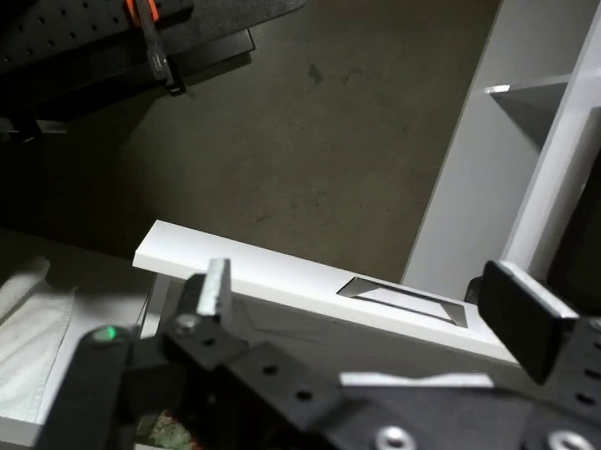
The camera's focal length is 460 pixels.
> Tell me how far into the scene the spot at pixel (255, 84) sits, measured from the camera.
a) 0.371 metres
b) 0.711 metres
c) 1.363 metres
c
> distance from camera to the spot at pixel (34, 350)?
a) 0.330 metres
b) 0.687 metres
b
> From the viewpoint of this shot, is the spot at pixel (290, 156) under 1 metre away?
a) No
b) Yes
a
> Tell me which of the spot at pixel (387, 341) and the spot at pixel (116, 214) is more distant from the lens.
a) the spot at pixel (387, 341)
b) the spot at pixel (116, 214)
b
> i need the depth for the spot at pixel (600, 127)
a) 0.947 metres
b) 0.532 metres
a
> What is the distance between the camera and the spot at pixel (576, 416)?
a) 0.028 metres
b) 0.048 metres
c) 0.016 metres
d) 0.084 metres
d
